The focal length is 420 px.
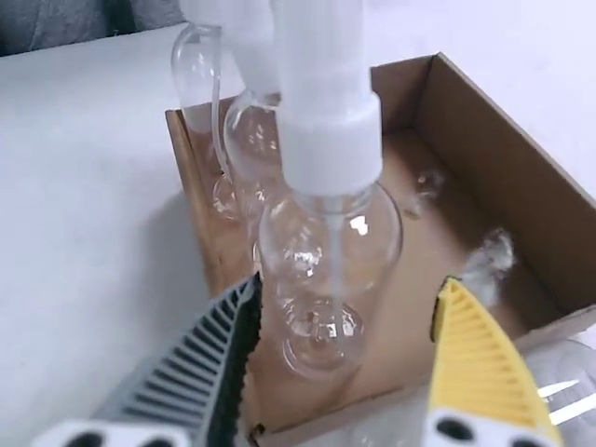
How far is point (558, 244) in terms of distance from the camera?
18.8cm

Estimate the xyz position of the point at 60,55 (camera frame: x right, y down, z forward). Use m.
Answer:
(-0.197, -0.140, 0.347)

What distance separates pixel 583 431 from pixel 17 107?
1.272ft

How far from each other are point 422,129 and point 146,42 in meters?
0.249

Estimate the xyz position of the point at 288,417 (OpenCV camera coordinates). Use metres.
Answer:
(-0.004, 0.079, 0.172)

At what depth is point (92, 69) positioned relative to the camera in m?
0.336

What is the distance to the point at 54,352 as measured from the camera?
0.192 metres

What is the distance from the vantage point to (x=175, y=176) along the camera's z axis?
0.264m

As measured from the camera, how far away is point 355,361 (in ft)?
0.604

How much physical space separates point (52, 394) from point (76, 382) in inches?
0.40

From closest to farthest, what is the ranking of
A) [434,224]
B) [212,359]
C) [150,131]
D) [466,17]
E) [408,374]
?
1. [212,359]
2. [408,374]
3. [434,224]
4. [150,131]
5. [466,17]

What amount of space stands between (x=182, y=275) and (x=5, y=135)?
0.180 meters

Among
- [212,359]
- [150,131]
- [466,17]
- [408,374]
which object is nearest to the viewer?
[212,359]

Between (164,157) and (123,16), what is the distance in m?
0.148

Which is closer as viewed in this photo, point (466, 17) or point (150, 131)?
point (150, 131)

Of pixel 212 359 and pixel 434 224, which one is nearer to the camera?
pixel 212 359

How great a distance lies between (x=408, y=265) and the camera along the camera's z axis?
0.218 m

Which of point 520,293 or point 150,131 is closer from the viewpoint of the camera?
point 520,293

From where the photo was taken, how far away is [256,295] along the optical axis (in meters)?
0.116

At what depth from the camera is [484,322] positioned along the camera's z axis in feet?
0.349

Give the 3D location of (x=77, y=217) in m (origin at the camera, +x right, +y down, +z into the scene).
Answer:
(-0.127, -0.004, 0.242)

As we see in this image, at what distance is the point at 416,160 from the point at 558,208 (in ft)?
0.297

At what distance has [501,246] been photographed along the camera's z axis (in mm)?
221
